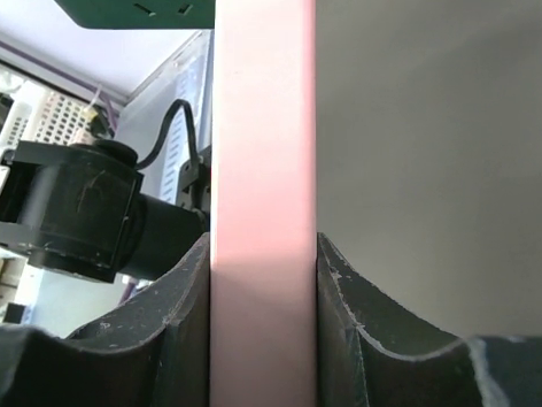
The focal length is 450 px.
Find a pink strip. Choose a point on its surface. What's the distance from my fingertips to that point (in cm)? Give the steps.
Where the fingertips would meet: at (267, 242), depth ≈ 14.9 cm
Pink strip: at (262, 340), depth ≈ 10.6 cm
Forward = object depth - fingertip depth = 10.6 - 14.9 = -4.3 cm
Right of the fingertips ≈ 0.0 cm
Down from the fingertips ≈ 1.8 cm
Total distance = sqrt(forward^2 + right^2 + down^2) = sqrt((-4.3)^2 + 0.0^2 + 1.8^2) = 4.7 cm
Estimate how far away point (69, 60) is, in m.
0.628
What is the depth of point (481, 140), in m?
0.222
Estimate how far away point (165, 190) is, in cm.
47.5
